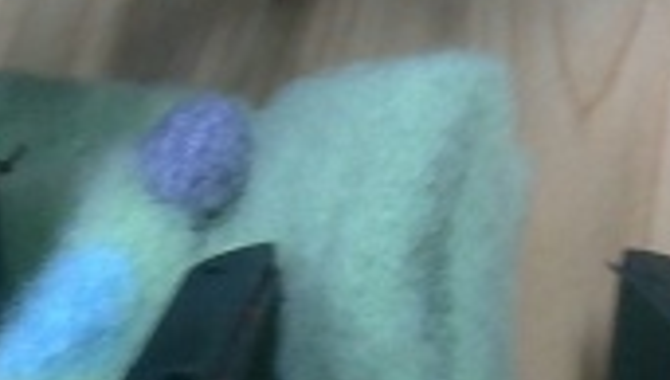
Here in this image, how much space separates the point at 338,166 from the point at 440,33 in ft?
0.224

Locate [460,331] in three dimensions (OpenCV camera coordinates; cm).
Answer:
(1.4, 1.6, 9.3)

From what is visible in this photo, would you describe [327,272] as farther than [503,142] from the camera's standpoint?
No

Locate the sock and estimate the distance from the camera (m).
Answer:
[362,307], 0.087 m

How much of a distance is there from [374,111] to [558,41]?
0.059m

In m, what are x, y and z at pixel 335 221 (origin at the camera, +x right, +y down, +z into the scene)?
(0.000, 0.004, 0.094)

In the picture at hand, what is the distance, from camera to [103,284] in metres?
0.112

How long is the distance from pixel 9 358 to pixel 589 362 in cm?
7.5

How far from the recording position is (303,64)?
167 millimetres

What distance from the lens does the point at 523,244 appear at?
12.9 cm

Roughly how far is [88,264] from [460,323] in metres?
0.052

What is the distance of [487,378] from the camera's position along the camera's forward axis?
0.326ft

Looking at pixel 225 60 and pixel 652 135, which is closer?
pixel 652 135

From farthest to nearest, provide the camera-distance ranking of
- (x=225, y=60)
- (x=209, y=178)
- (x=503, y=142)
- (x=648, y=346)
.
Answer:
(x=225, y=60)
(x=503, y=142)
(x=209, y=178)
(x=648, y=346)

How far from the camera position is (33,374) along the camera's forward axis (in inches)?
3.72

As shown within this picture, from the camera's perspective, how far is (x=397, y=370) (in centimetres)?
8.3

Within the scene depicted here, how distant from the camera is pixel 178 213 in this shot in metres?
0.113

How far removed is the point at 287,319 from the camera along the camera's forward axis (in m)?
0.092
